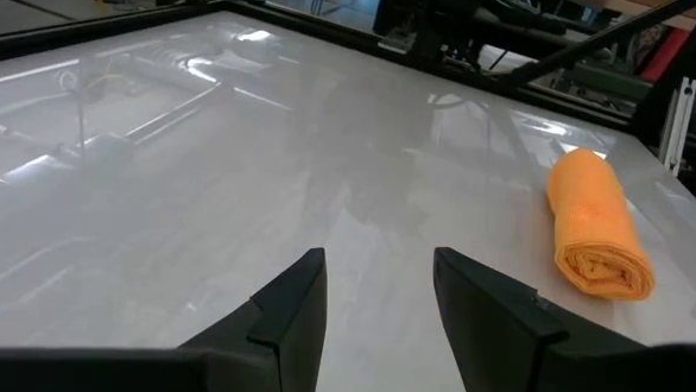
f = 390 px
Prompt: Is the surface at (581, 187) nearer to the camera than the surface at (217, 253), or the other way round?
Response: the surface at (217, 253)

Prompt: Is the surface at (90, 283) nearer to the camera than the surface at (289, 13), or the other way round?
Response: the surface at (90, 283)

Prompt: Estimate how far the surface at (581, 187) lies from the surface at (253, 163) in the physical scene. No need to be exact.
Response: about 10 inches

